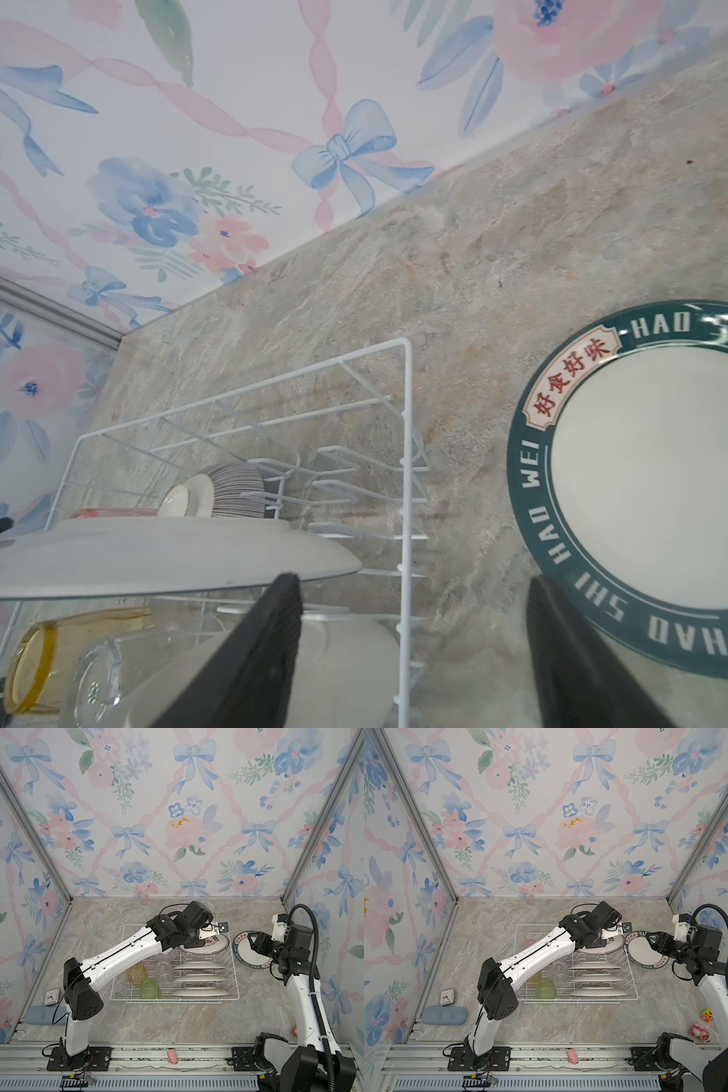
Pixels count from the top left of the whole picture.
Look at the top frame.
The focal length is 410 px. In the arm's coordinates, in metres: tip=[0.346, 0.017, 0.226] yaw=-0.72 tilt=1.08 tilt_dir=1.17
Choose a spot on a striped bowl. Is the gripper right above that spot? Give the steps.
Striped bowl: pixel (236, 489)
Spot straight below the gripper: (582, 608)
Offset right in the picture ≈ -0.284 m
Offset up in the picture ≈ 0.095 m
Picture right, in the arm's axes = (cos(yaw), sin(yaw)) = (cos(-0.72), sin(-0.72)) = (0.752, -0.659)
Picture up, in the arm's axes = (-sin(yaw), cos(yaw)) = (0.659, 0.752)
Move = offset right · picture right + offset up · picture up = -0.284 · (0.752, -0.659) + 0.095 · (0.659, 0.752) = (-0.151, 0.259) m
New position = tip + move = (0.346, 0.017) + (-0.151, 0.259) = (0.195, 0.276) m
Distance to move = √((-0.151)² + 0.259²) = 0.300 m
Lined up (within 0.02 m)? 0.300 ≥ 0.02, so no
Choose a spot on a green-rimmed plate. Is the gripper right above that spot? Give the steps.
Green-rimmed plate: pixel (700, 485)
Spot straight below the gripper: (582, 608)
Offset right in the picture ≈ 0.081 m
Offset up in the picture ≈ 0.059 m
Picture right, in the arm's axes = (cos(yaw), sin(yaw)) = (cos(-0.72), sin(-0.72)) = (0.752, -0.659)
Picture up, in the arm's axes = (-sin(yaw), cos(yaw)) = (0.659, 0.752)
Move = offset right · picture right + offset up · picture up = 0.081 · (0.752, -0.659) + 0.059 · (0.659, 0.752) = (0.100, -0.009) m
New position = tip + move = (0.346, 0.017) + (0.100, -0.009) = (0.446, 0.008) m
Distance to move = √(0.100² + (-0.009)²) = 0.100 m
Lined up (within 0.02 m)? 0.100 ≥ 0.02, so no
